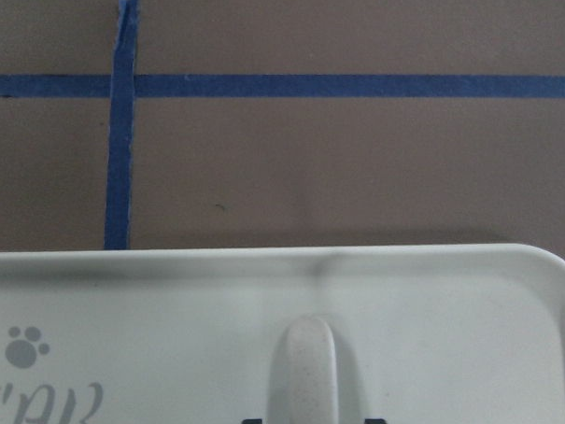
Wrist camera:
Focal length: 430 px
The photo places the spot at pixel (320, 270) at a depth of 17.0 centimetres.
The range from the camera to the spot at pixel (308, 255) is 17.0 centimetres.
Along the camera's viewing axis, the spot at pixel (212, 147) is 17.9 centimetres out.
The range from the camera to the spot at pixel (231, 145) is 17.9 centimetres.
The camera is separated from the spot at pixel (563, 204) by 17.9 centimetres.
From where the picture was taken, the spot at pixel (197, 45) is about 18.4 centimetres away.
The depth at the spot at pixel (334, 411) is 15.6 centimetres.
